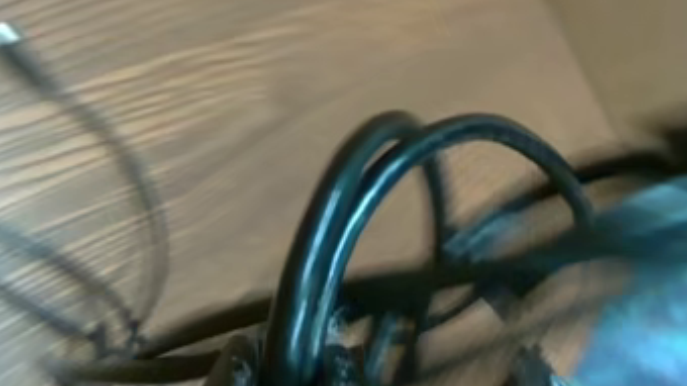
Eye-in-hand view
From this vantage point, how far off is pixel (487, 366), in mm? 592 mm
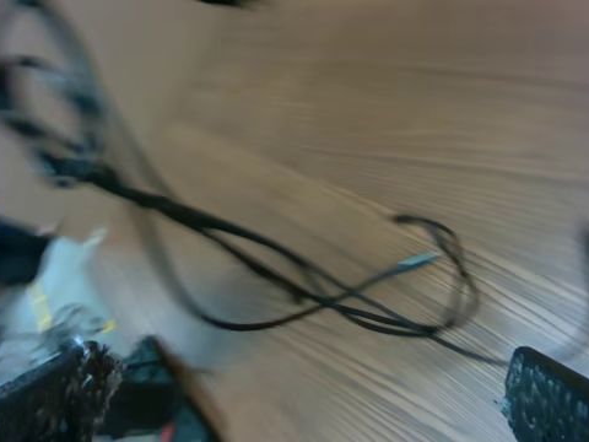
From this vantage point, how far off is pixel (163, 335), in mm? 687 mm
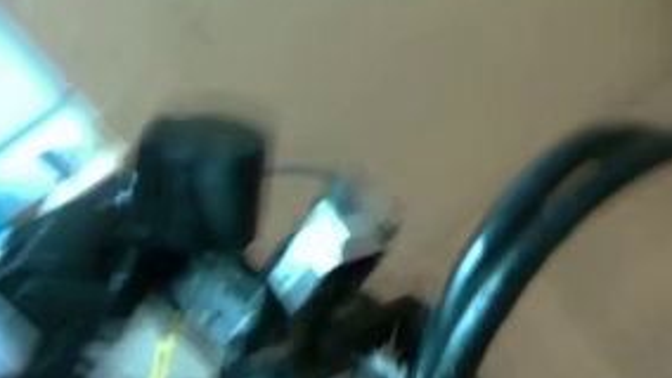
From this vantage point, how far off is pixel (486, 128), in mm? 1097 mm
